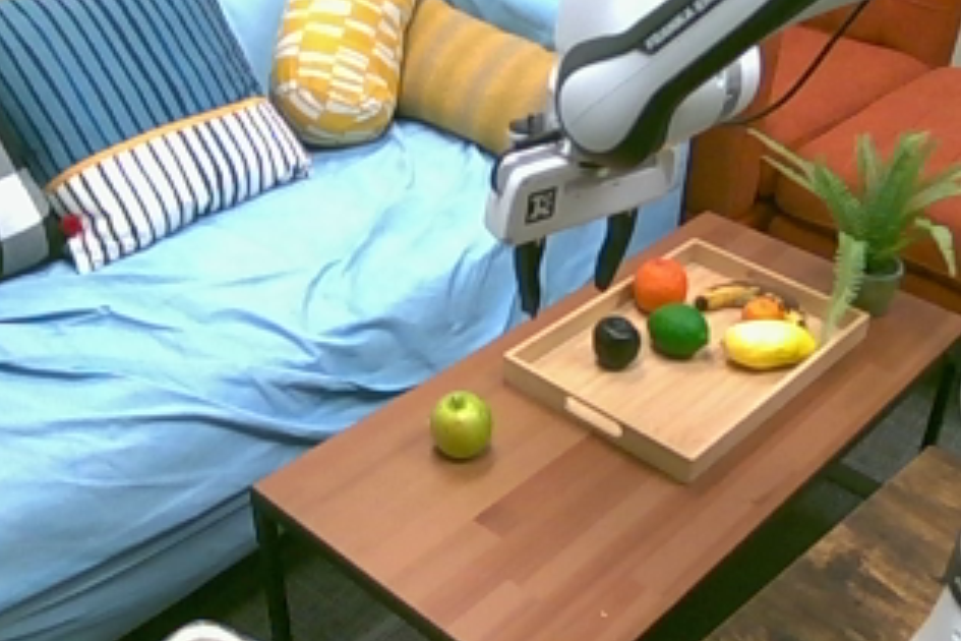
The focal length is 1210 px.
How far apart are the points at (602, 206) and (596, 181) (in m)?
0.030
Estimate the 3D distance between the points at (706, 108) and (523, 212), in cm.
19.5
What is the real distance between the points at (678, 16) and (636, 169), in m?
0.288
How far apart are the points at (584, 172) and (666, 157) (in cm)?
9.6
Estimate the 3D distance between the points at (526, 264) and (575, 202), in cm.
7.6
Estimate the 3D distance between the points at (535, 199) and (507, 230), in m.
0.035
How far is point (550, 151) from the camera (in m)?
1.048
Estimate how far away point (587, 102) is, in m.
0.886
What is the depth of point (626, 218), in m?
1.146
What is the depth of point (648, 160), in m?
1.112
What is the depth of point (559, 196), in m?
1.065
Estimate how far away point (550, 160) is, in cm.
103.7
